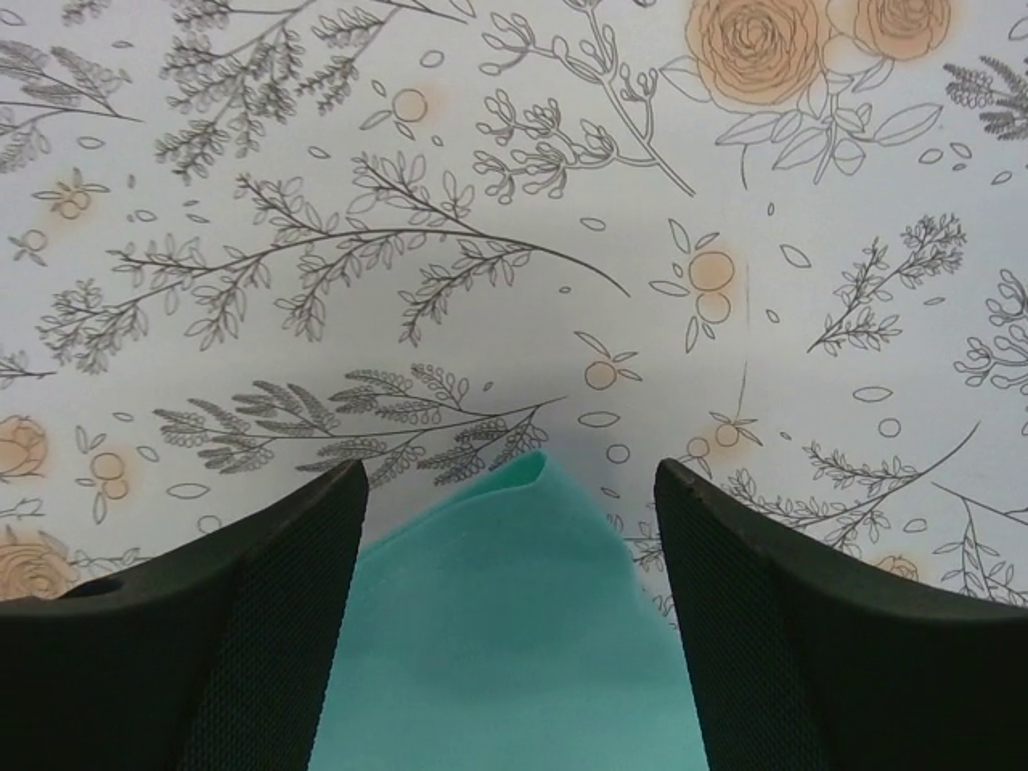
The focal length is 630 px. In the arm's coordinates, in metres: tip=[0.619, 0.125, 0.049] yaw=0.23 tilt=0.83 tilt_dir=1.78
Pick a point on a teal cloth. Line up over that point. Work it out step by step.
Teal cloth: pixel (505, 643)
Where the gripper would land: (507, 457)
Error right in the image: about 0.000 m
Error up in the image: about -0.053 m
Image right, in the arm's axes = (cos(yaw), sin(yaw)) = (cos(0.23), sin(0.23)) = (0.974, 0.228)
Image up, in the arm's axes = (-sin(yaw), cos(yaw)) = (-0.228, 0.974)
Move = error right * image right + error up * image up = 0.000 * (0.974, 0.228) + (-0.053) * (-0.228, 0.974) = (0.012, -0.052) m
New position = tip + move = (0.619, 0.125) + (0.012, -0.052) = (0.631, 0.073) m
Length of the move = sqrt(0.012^2 + (-0.052)^2) = 0.053 m
Lined up already (within 0.02 m)? 0.053 >= 0.02, so no
